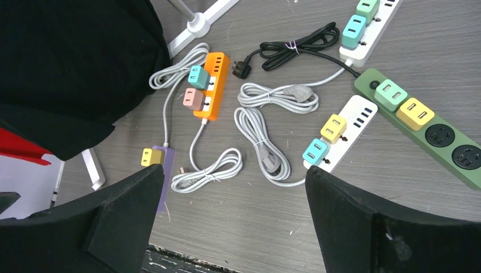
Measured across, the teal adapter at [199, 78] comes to 4.6 centimeters.
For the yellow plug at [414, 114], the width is 4.0 centimeters.
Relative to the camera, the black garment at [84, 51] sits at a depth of 46.8 centimeters.
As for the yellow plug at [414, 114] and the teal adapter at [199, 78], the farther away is the teal adapter.
